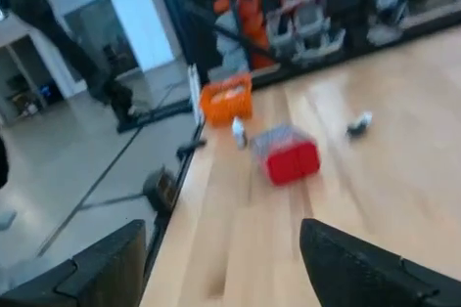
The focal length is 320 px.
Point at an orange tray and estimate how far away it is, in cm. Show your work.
Pixel: (225, 102)
Endpoints: (202, 110), (251, 93)
Apparent span = √((251 − 202)² + (110 − 93)²) = 52 px
Actual span ≈ 10.1 cm
Depth = focal length × actual span / apparent span = 320 × 10.1 / 52 = 62.2 cm
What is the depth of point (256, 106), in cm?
68.8
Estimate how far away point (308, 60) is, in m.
0.75
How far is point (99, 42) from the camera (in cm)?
506.0
